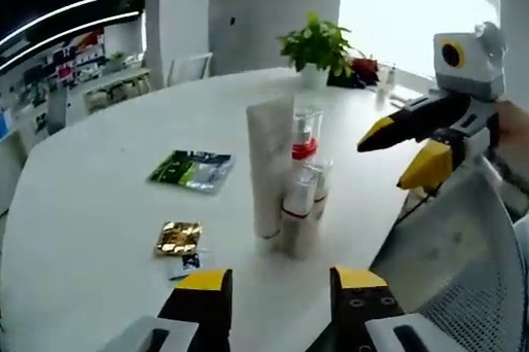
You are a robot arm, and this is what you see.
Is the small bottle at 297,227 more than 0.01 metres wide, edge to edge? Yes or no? Yes
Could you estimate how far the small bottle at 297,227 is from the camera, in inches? 8.8 inches
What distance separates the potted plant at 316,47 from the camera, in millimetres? 843 millimetres
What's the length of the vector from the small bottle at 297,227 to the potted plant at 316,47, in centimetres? 90.1 centimetres
